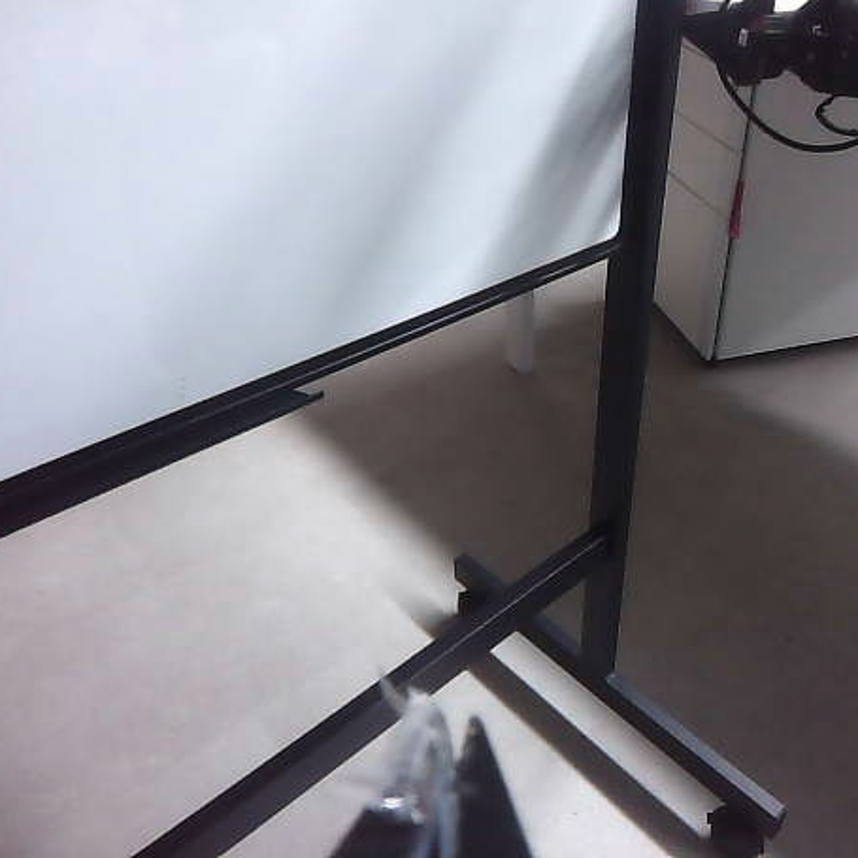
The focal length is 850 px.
distance, fingertips to the whiteboard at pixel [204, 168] - 412 millimetres
